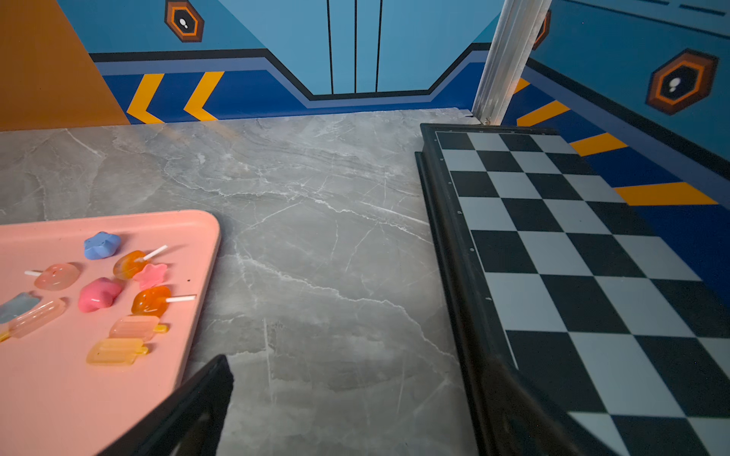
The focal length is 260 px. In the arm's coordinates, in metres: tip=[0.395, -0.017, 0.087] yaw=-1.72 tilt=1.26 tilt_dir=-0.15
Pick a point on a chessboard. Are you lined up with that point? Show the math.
Chessboard: pixel (572, 257)
Spot straight below the gripper: (357, 415)
Offset right in the picture: about 0.148 m
Offset up in the picture: about 0.079 m
Picture right, in the arm's axes = (cos(yaw), sin(yaw)) = (cos(-1.72), sin(-1.72)) = (-0.149, -0.989)
Picture up, in the arm's axes = (-sin(yaw), cos(yaw)) = (0.989, -0.149)
Move = offset right * picture right + offset up * picture up = 0.148 * (-0.149, -0.989) + 0.079 * (0.989, -0.149) = (0.056, -0.158) m
Target = tip + move = (0.395, -0.017) + (0.056, -0.158) = (0.451, -0.175) m
Distance to move = sqrt(0.056^2 + (-0.158)^2) = 0.168 m
Lined up (within 0.02 m)? 0.168 >= 0.02, so no
